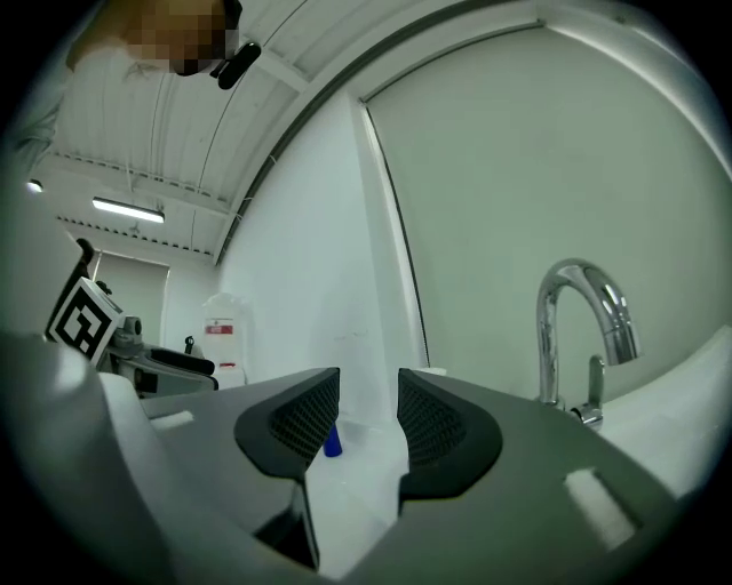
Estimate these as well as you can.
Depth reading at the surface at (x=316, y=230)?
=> 57.1 centimeters.
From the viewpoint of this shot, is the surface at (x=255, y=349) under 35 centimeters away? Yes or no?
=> No.
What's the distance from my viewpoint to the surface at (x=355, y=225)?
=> 44.5 centimeters.
